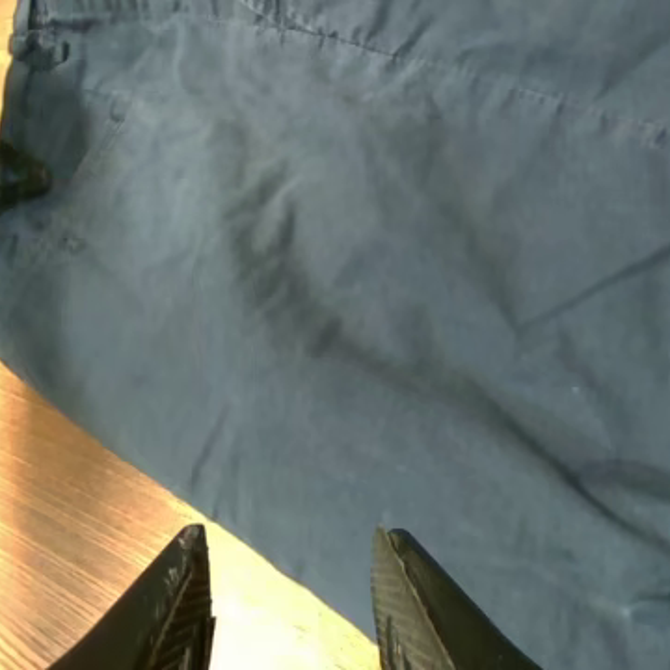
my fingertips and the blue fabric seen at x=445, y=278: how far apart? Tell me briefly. Straight-line range from the fingertips to the blue fabric seen at x=445, y=278: 169 millimeters.
